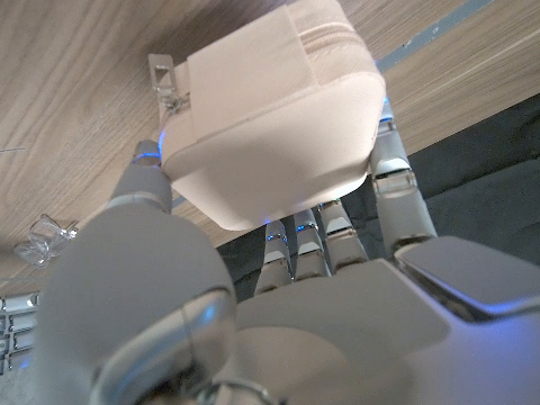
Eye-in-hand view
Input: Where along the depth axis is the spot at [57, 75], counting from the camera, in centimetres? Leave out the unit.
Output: 15.6
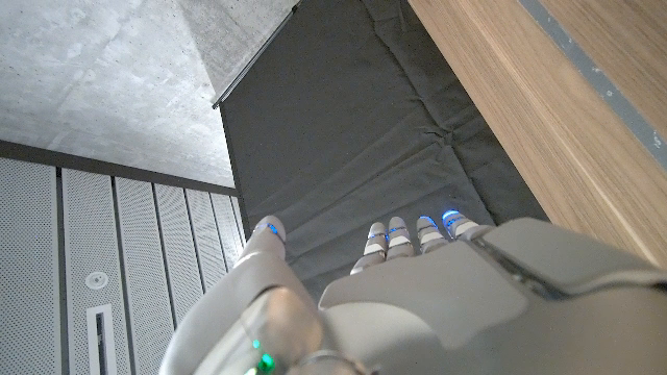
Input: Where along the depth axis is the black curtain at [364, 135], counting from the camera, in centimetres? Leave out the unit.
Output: 70.3
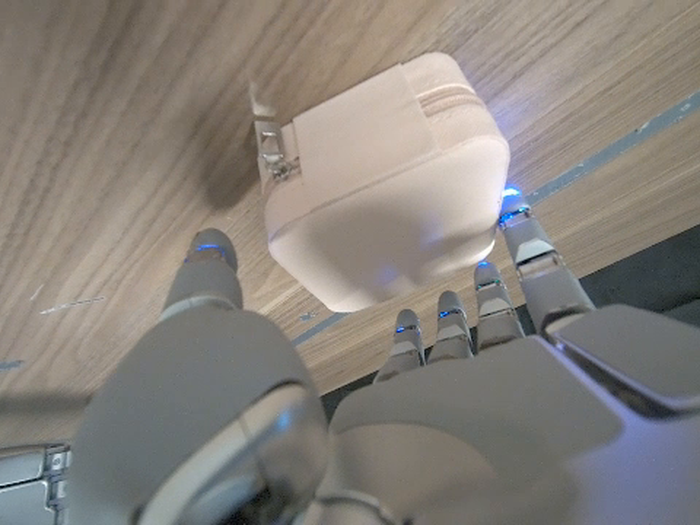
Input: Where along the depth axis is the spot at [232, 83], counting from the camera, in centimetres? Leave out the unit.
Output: 12.0
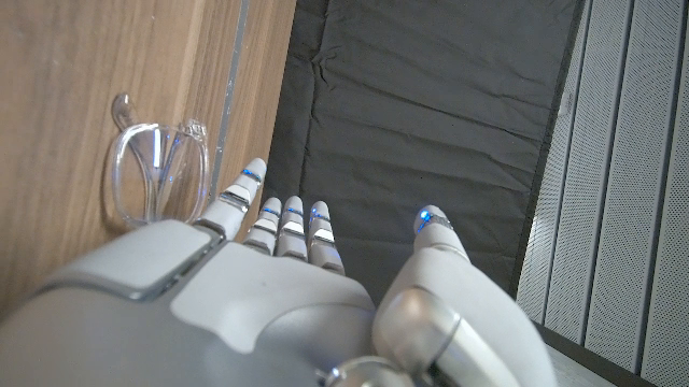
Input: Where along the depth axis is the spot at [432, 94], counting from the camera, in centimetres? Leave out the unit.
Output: 68.3
